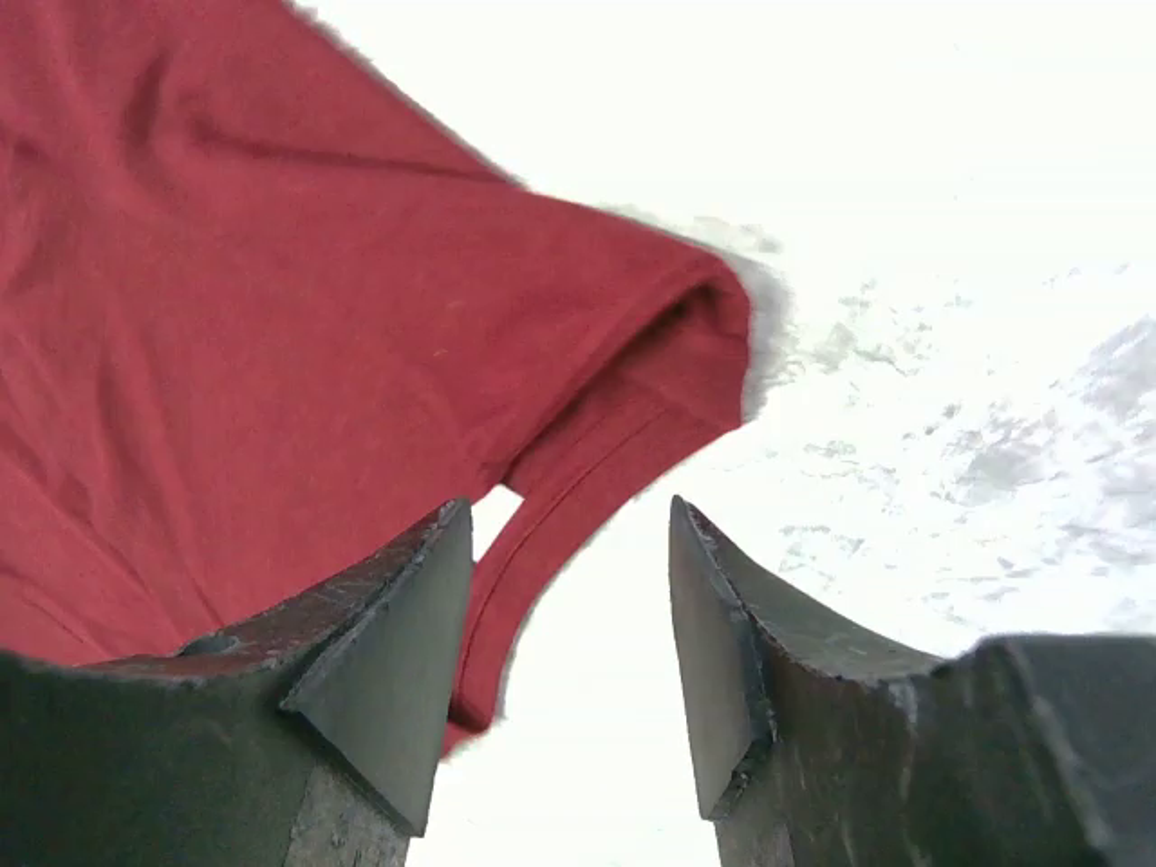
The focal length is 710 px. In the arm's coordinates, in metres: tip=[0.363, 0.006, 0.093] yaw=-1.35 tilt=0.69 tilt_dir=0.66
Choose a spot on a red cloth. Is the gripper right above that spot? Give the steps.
Red cloth: pixel (295, 326)
Going straight down, the gripper lands at: (662, 426)
Error right in the picture ≈ -0.133 m
Error up in the picture ≈ 0.027 m
Picture right, in the arm's axes = (cos(yaw), sin(yaw)) = (cos(-1.35), sin(-1.35)) = (0.219, -0.976)
Picture up, in the arm's axes = (-sin(yaw), cos(yaw)) = (0.976, 0.219)
Move = error right × picture right + error up × picture up = -0.133 × (0.219, -0.976) + 0.027 × (0.976, 0.219) = (-0.003, 0.136) m
New position = tip + move = (0.363, 0.006) + (-0.003, 0.136) = (0.360, 0.142) m
Distance to move = √((-0.003)² + 0.136²) = 0.136 m
Lined up (within 0.02 m)? 0.136 ≥ 0.02, so no
